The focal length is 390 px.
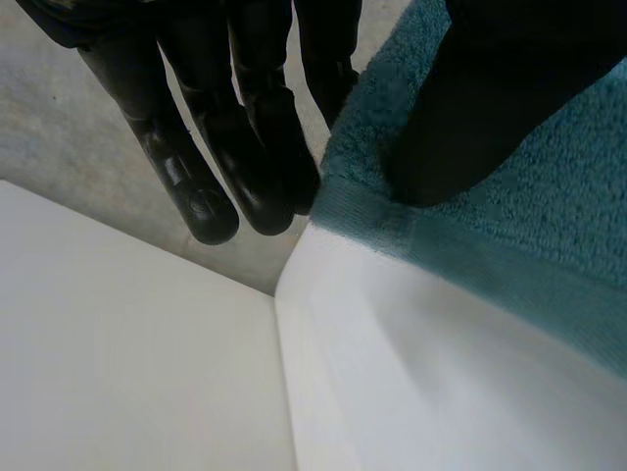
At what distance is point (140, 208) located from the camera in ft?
1.658

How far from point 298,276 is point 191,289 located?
0.424ft

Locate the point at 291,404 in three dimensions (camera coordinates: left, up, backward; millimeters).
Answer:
(20, -148, -342)

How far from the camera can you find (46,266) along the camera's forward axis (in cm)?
36.1

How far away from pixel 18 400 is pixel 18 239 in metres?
0.203

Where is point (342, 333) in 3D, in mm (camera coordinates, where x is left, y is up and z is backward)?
(-23, -76, -311)

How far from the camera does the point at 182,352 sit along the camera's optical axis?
0.347 metres

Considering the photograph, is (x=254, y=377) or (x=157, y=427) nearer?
(x=157, y=427)

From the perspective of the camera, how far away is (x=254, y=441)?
29.5 centimetres

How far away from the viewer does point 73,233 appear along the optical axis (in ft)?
1.438

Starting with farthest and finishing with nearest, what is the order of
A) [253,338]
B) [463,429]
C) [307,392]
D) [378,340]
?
[253,338], [307,392], [378,340], [463,429]

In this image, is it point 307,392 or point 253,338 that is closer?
point 307,392

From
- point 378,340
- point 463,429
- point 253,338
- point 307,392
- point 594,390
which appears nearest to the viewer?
point 594,390

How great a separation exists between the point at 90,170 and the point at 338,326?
377mm

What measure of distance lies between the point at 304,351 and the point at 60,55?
16.98 inches

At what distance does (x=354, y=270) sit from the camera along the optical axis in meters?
0.346

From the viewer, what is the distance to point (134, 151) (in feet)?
1.583

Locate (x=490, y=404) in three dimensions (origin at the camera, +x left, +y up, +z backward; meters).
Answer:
(-0.075, -0.071, -0.163)

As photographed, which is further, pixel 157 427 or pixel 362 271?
pixel 362 271

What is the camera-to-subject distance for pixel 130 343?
0.324 m

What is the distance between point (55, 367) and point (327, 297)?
22.2 cm

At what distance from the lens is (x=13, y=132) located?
455 mm

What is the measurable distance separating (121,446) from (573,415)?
24.7 centimetres
